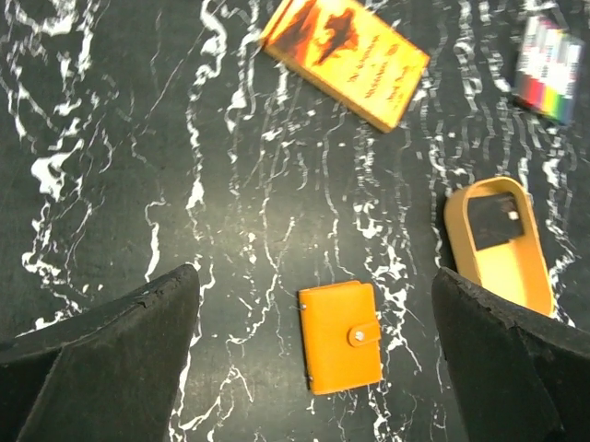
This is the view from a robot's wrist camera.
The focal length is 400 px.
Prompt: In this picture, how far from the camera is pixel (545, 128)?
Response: 54.4 cm

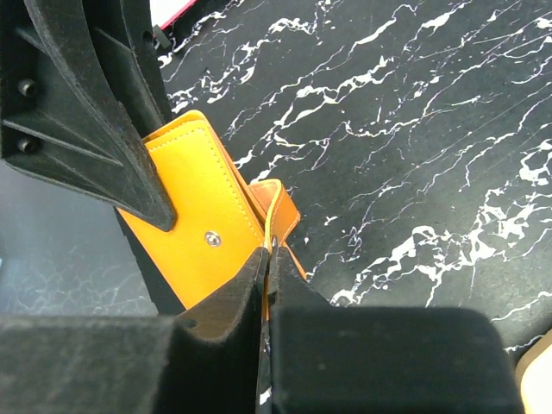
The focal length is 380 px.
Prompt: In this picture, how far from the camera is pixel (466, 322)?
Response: 3.3 cm

